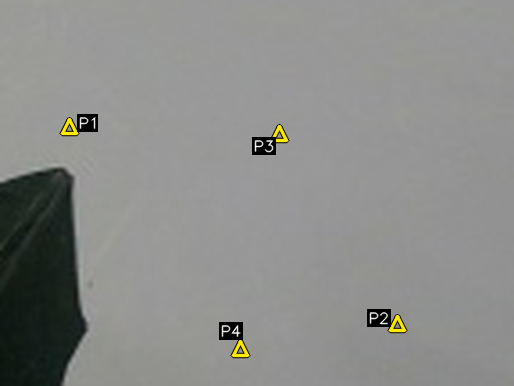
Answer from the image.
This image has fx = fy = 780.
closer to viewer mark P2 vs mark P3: mark P2
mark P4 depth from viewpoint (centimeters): 19
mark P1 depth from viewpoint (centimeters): 27
